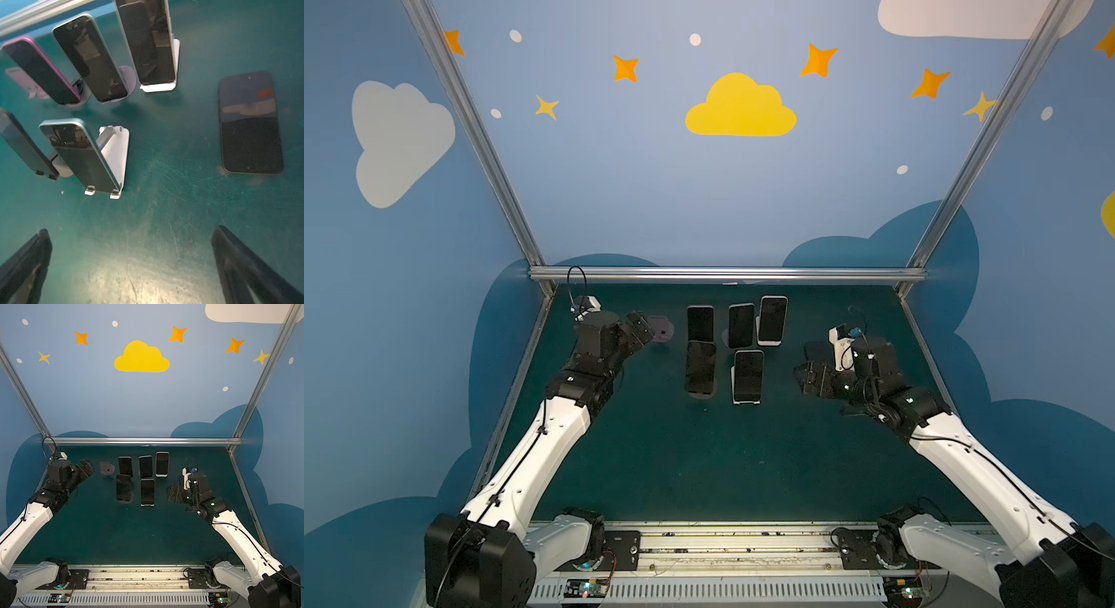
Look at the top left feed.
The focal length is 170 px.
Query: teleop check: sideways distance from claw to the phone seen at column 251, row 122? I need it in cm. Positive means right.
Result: 18.3
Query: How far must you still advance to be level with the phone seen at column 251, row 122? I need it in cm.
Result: 17.2
